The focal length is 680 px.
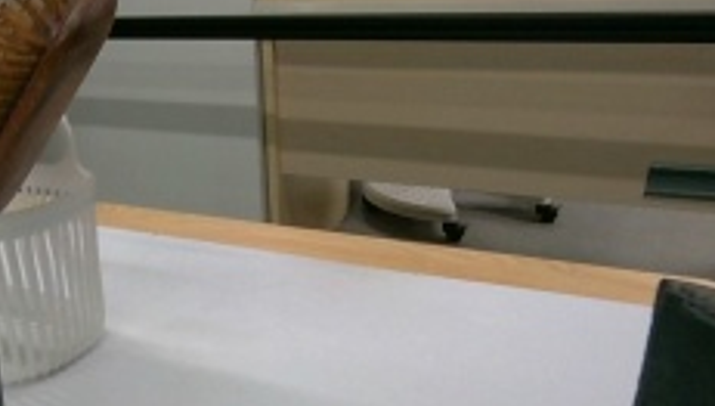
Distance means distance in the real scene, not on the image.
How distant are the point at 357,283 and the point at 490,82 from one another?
106.1cm

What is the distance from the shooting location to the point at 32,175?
35.8cm

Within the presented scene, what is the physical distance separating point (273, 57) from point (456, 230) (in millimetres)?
780

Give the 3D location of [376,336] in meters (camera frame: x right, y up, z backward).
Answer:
(0.009, -0.073, -0.369)

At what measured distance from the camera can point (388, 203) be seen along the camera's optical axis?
206.7cm

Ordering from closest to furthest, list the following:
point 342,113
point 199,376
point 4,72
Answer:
point 4,72, point 199,376, point 342,113

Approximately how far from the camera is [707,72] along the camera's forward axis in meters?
1.301

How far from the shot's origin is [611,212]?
2167 millimetres

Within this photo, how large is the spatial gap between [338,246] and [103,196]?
4.533 feet

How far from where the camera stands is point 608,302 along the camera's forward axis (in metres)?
0.411

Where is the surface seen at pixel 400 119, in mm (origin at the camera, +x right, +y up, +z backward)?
(86, 177, -1500)

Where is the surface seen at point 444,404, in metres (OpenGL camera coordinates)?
(0.039, -0.093, -0.312)

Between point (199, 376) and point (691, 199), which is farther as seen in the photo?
point (691, 199)

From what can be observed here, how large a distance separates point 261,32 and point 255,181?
1.656 feet

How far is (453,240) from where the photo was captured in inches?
78.66

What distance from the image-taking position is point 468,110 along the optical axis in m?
1.452

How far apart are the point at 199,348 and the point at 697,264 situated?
1766mm

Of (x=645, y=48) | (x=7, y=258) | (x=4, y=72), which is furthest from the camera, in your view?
(x=645, y=48)

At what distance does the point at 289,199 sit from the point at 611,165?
2.371 ft

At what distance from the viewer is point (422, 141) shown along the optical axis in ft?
4.931

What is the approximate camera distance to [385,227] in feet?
6.829

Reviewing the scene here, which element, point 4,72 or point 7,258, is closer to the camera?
point 4,72

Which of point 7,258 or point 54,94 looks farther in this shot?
point 7,258
